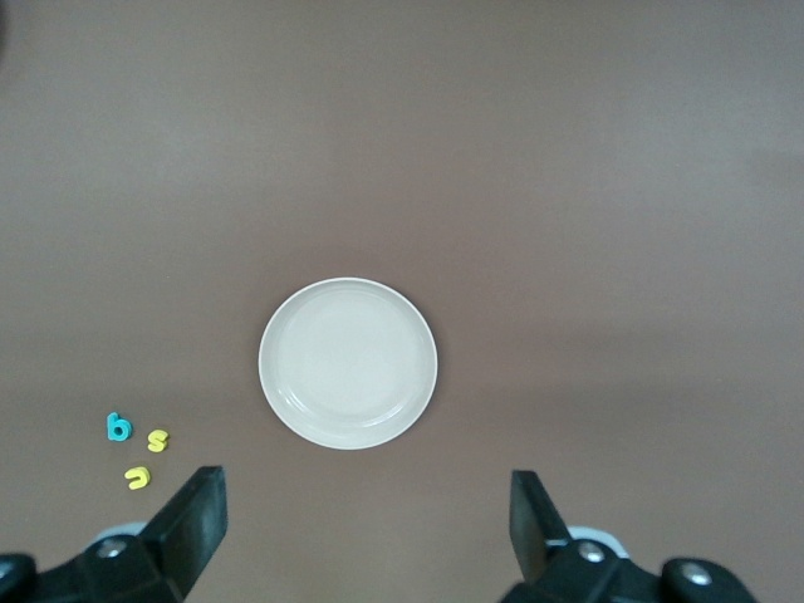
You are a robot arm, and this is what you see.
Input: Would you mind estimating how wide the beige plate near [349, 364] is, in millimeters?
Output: 199mm
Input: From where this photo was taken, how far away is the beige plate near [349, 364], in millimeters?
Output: 561mm
